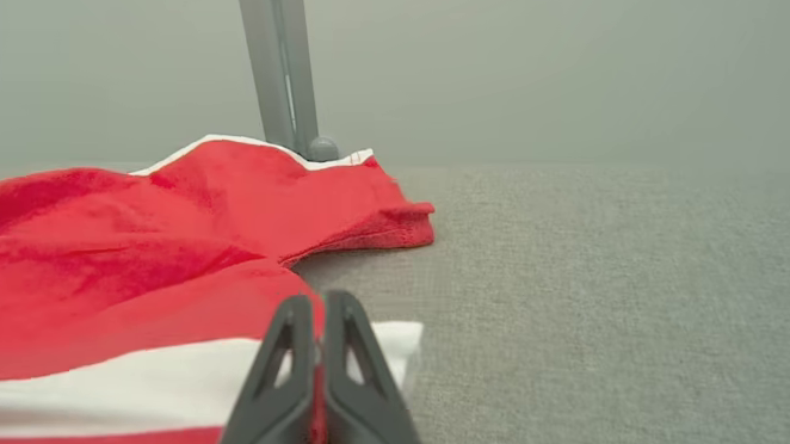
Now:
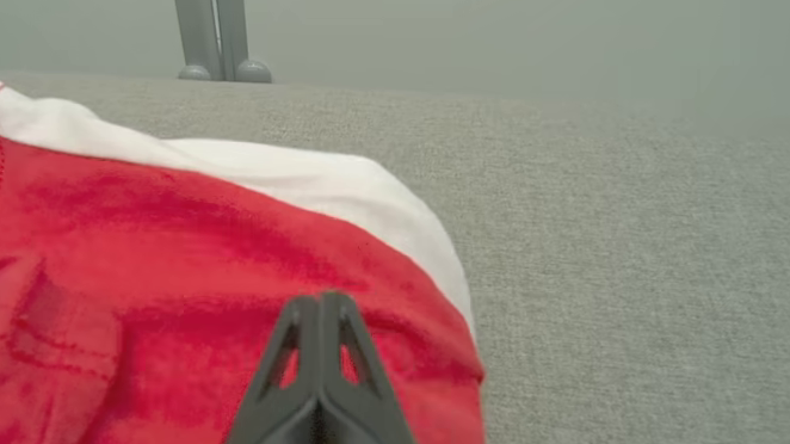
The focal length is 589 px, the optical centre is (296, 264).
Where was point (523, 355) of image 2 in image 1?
[468, 356]
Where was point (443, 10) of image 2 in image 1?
[486, 83]
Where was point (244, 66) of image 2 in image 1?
[315, 143]
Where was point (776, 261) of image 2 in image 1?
[695, 290]
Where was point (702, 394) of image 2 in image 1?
[599, 384]
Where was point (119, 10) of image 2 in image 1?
[210, 98]
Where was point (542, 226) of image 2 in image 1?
[506, 266]
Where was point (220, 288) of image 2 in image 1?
[245, 301]
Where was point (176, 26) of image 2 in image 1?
[256, 109]
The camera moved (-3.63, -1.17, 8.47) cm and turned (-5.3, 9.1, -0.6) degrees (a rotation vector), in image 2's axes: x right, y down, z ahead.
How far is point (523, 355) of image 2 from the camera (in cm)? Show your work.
Match in image 1: (468, 356)
Lens distortion: small
Corrected for the turn = (468, 356) rotated by (5.3, -9.1, 0.6) degrees = (368, 300)
Disparity in x = 368 - 523 = -155 px
Pixels from centre = 368 - 296 = 72 px
Depth = (focal length * move right - pixels from centre * move ahead) / disparity = (589 * (-3.63) - 72 * 8.47) / (-155) = (-2138.07 - 609.84) / (-155) = -2747.91 / (-155) = 17.7 cm
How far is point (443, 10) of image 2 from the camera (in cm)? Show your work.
Match in image 1: (486, 83)
Lens distortion: small
Corrected for the turn = (486, 83) rotated by (5.3, -9.1, 0.6) degrees = (393, 31)
Disparity in x = 393 - 443 = -50 px
Pixels from centre = 393 - 296 = 97 px
Depth = (focal length * move right - pixels from centre * move ahead) / disparity = (589 * (-3.63) - 97 * 8.47) / (-50) = (-2138.07 - 821.59) / (-50) = -2959.66 / (-50) = 59.2 cm
